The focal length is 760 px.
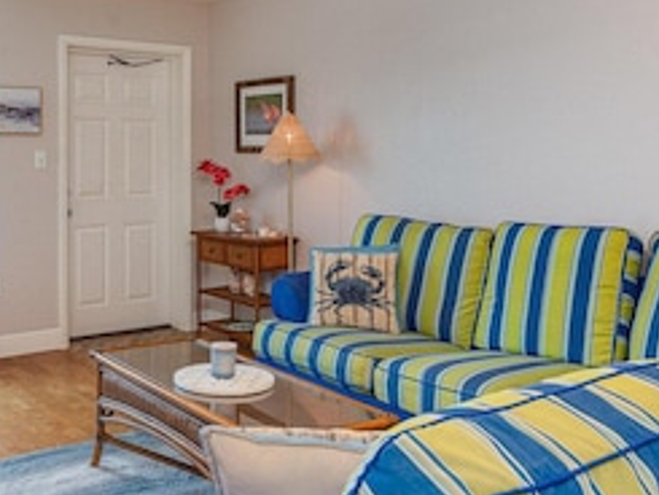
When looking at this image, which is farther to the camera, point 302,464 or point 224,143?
point 224,143

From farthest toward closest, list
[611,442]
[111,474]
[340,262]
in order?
1. [340,262]
2. [111,474]
3. [611,442]

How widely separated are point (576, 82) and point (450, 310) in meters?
1.08

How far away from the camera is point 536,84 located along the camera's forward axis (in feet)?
11.3

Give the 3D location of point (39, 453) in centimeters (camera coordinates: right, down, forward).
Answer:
(-119, 83, 309)

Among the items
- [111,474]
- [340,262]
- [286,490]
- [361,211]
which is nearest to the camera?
[286,490]

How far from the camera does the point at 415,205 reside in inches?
157

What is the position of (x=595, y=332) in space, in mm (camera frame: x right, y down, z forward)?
(921, 276, 3055)

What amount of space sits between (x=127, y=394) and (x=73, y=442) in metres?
0.69

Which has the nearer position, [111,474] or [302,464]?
[302,464]

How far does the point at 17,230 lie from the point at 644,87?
3.37 metres

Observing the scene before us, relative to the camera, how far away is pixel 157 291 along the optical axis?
5300mm

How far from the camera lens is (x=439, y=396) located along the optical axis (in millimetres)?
2763

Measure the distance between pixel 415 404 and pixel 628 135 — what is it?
136 centimetres

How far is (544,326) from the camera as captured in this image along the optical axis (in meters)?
3.15

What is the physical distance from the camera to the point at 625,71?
3.17 meters

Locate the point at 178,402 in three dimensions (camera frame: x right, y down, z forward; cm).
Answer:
(-48, 47, 240)

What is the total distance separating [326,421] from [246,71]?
3003mm

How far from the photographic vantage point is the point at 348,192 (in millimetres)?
4339

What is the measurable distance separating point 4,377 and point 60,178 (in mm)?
1236

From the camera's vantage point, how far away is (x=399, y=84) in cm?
398

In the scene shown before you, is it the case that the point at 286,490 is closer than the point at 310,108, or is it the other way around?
the point at 286,490

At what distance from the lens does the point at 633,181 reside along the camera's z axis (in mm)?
3225
